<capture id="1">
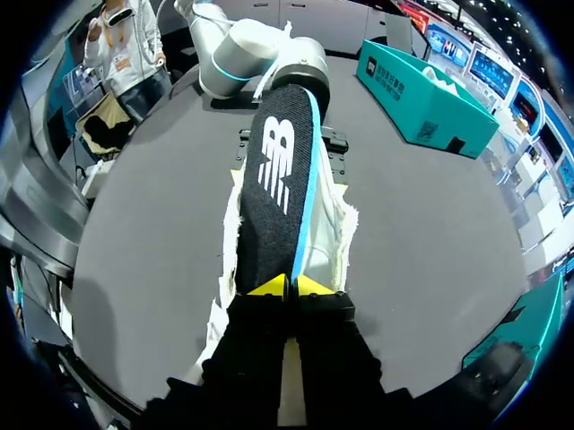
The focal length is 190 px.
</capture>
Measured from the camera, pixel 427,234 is 21.5 centimetres away.
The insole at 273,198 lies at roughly 12.7 centimetres from the camera.
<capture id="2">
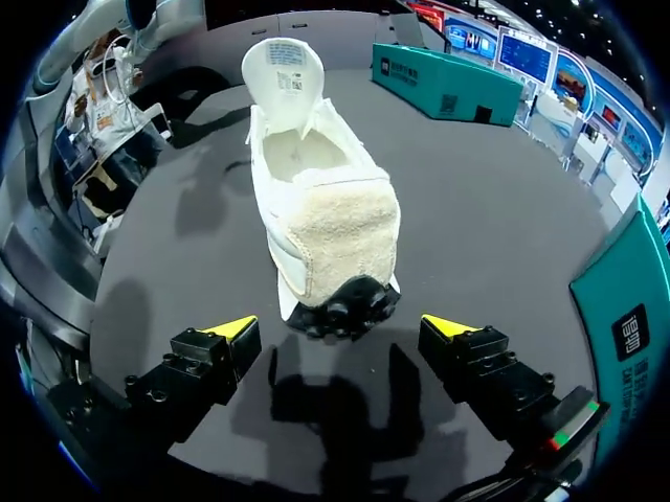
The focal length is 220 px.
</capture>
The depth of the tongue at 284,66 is 12.6 centimetres.
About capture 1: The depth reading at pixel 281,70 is 17.2 centimetres.
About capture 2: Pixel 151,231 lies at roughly 22.2 centimetres from the camera.
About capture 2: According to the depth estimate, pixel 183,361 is 5.7 centimetres from the camera.
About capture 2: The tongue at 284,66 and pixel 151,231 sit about 26.1 centimetres from each other.
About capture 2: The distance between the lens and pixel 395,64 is 43.4 centimetres.
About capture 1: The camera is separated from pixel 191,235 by 20.4 centimetres.
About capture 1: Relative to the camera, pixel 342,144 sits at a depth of 21.3 centimetres.
